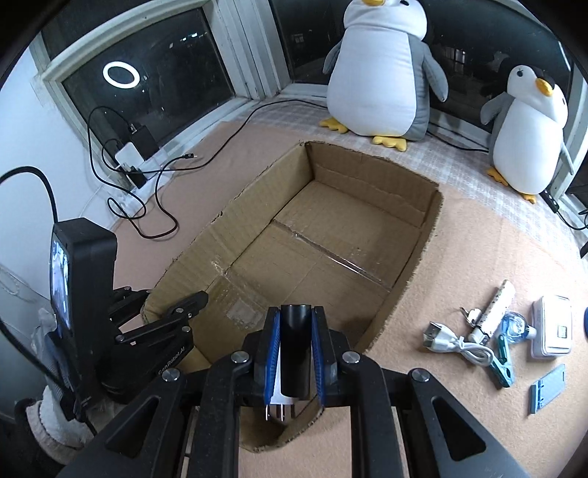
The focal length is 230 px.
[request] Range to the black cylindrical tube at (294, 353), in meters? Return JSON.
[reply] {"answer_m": 0.111}
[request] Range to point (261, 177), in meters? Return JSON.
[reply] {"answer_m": 0.224}
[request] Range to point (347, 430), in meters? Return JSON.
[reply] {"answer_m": 0.147}
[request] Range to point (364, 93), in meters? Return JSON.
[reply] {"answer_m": 0.263}
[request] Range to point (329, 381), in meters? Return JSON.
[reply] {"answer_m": 0.070}
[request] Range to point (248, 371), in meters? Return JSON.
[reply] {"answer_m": 0.075}
